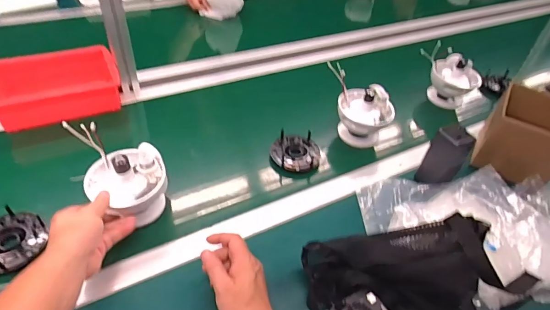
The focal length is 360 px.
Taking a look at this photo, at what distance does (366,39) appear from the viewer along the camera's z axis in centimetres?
112.1

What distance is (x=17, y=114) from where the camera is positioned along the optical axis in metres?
0.712

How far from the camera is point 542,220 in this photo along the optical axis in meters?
0.608

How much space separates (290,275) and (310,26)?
121.6 cm

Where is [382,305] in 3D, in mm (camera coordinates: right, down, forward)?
(147, 206, 492)

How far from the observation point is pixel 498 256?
1.827 ft

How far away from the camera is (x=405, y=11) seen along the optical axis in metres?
2.082

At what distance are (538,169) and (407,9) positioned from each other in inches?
66.17

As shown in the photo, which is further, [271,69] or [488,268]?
[271,69]

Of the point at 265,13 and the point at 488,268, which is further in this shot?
the point at 265,13

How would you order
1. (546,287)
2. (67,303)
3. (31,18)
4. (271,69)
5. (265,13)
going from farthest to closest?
1. (265,13)
2. (31,18)
3. (271,69)
4. (546,287)
5. (67,303)

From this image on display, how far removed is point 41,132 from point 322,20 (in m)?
1.144

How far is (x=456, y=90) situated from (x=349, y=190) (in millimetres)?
421

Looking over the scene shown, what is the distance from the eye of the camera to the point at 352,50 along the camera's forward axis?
3.600 ft

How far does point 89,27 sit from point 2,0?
237 mm

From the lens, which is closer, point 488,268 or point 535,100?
point 488,268

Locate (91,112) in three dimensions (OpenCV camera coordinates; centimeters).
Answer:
(-39.5, -9.2, 77.3)

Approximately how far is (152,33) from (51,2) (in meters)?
0.345

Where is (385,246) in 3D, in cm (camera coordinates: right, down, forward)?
(15.4, 12.8, 50.1)

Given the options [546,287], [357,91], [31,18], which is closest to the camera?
[546,287]

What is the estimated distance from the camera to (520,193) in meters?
0.667

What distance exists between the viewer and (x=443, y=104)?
0.924 metres

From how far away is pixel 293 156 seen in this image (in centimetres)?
72.5
